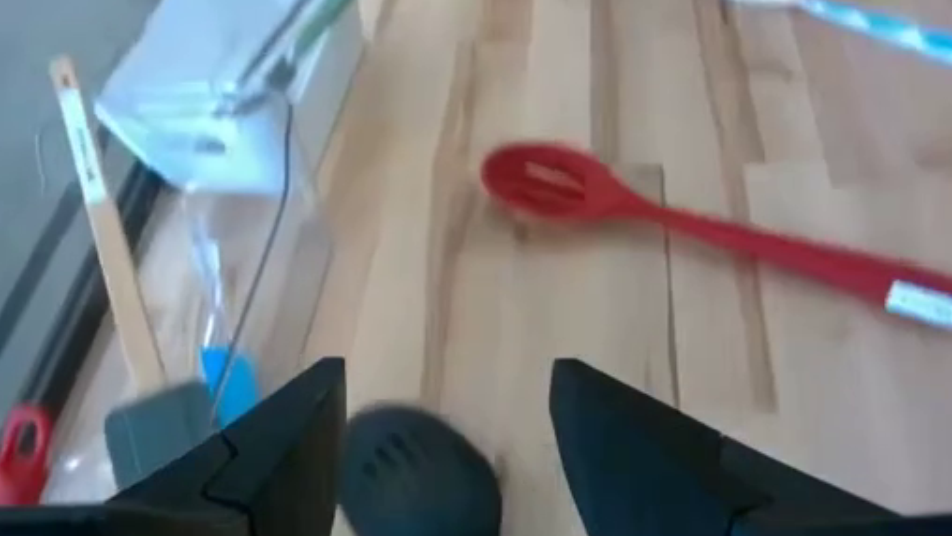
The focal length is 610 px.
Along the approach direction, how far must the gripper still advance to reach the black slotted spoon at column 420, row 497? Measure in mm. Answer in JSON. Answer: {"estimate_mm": 128}
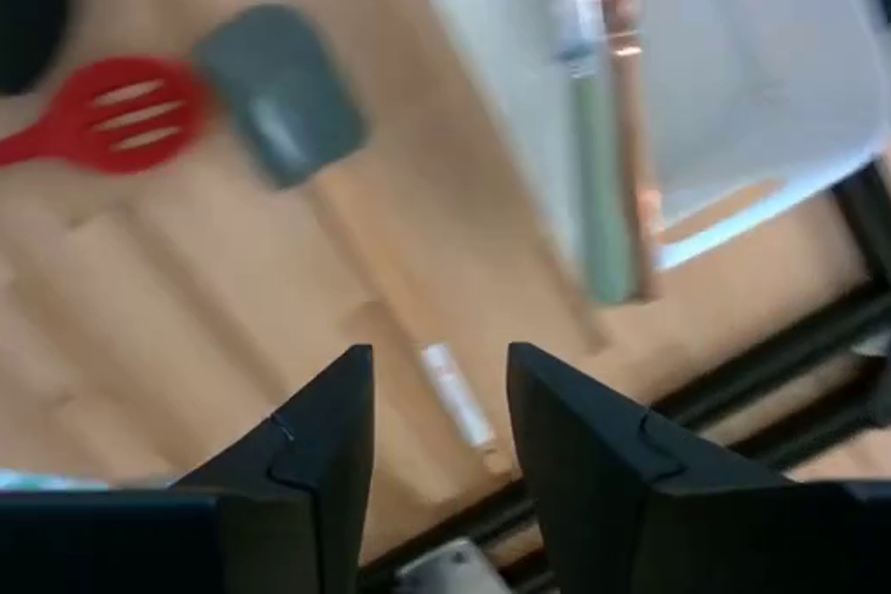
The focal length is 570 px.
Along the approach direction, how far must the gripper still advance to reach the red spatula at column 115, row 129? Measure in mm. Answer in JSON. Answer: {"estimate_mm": 203}
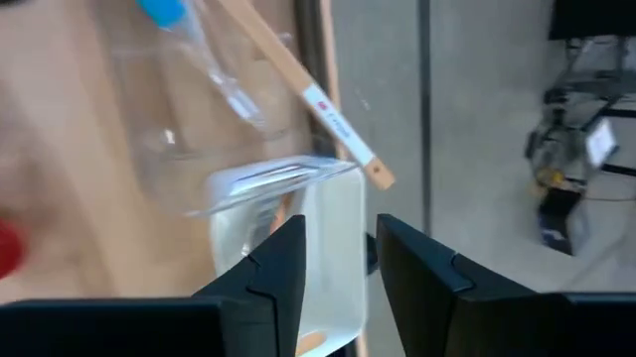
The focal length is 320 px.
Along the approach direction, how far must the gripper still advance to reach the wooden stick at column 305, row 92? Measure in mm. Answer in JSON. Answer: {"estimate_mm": 150}
